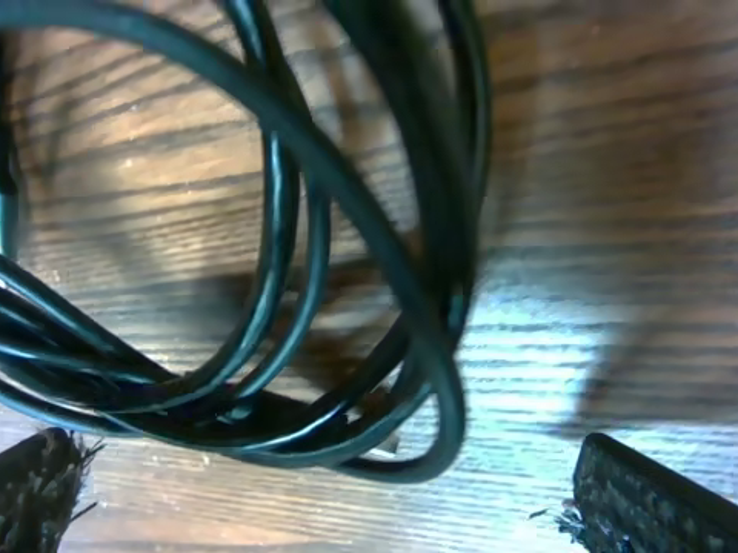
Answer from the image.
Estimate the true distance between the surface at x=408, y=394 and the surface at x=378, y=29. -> Approximately 0.067 meters.
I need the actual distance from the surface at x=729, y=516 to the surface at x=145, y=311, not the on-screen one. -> Approximately 0.126 meters.
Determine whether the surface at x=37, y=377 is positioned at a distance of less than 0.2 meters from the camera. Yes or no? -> Yes.
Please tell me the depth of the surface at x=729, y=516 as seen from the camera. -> Approximately 0.066 meters.
